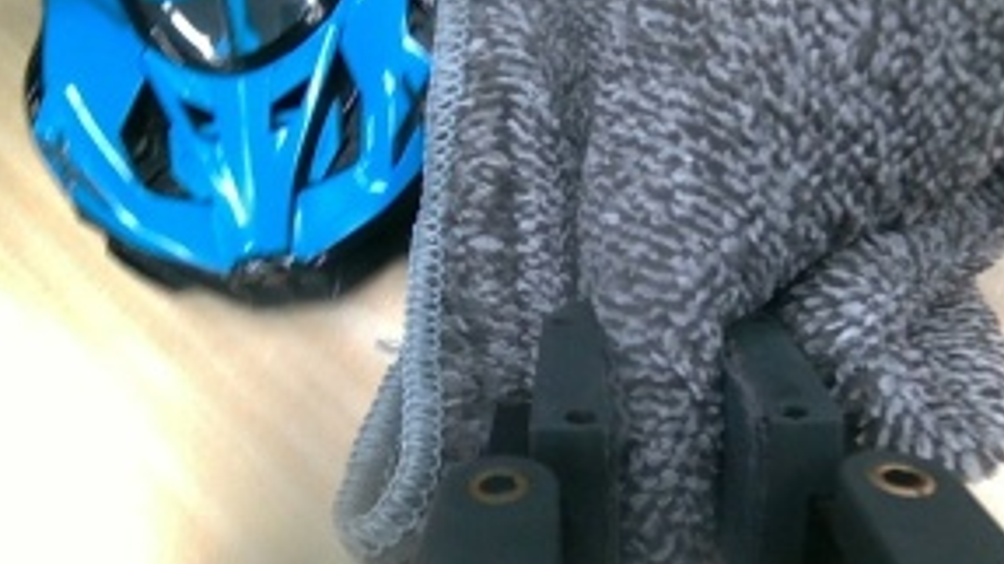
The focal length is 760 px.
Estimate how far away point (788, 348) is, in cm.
8.2
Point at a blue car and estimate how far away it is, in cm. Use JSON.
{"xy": [229, 64], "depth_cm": 12.2}
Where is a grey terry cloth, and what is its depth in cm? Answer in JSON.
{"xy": [760, 96], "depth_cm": 7.8}
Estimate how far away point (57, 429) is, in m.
0.126
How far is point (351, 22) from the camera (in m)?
0.120
